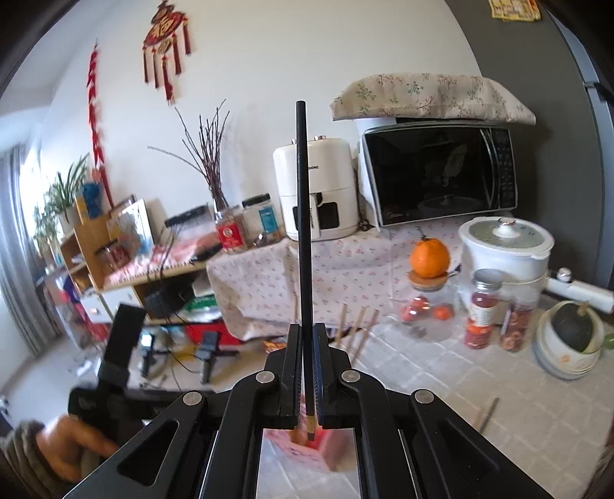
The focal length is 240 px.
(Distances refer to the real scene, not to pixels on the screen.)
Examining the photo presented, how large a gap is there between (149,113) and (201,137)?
1.432ft

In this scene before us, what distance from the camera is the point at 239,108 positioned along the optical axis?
769 mm

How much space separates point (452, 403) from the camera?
28.1cm

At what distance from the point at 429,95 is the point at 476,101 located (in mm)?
145

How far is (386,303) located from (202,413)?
0.680 metres

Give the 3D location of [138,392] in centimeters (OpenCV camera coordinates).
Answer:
(-13.7, 9.9, 13.5)

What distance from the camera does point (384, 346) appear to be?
1.482 feet

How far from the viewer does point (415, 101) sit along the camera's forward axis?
0.412 metres

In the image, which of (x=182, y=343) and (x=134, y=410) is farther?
(x=182, y=343)

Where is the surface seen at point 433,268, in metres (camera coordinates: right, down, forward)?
(0.223, -0.003, 0.382)

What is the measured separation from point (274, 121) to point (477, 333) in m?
0.935

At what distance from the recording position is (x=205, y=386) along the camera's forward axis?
2.520ft

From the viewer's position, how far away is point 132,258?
3.329 feet

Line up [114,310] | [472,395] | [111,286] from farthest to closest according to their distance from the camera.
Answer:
[114,310] > [111,286] > [472,395]

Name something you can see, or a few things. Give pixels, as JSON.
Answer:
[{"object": "holder", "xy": [303, 445]}, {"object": "black chopstick", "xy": [302, 230]}]

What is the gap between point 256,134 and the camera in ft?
2.677

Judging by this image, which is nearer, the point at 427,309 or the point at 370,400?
the point at 370,400

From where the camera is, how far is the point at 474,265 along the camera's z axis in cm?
38.7
